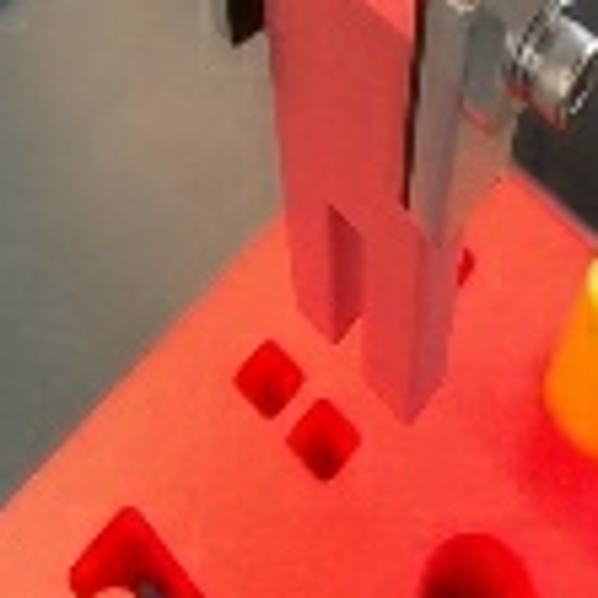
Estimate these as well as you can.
The distance of the surface at x=142, y=180 from the surface at x=164, y=412 is about 0.127 m.
The distance of the surface at x=277, y=13 from the surface at x=503, y=196 is about 0.201 m.
The distance of the surface at x=180, y=218 from the surface at x=88, y=439 is about 0.119 m.
The estimated depth of the surface at x=169, y=503 from the camera is 0.269 m.
The surface at x=164, y=412 has a depth from the camera of 0.283 m.
As far as I can tell, the surface at x=503, y=196 is 0.330 m from the camera.
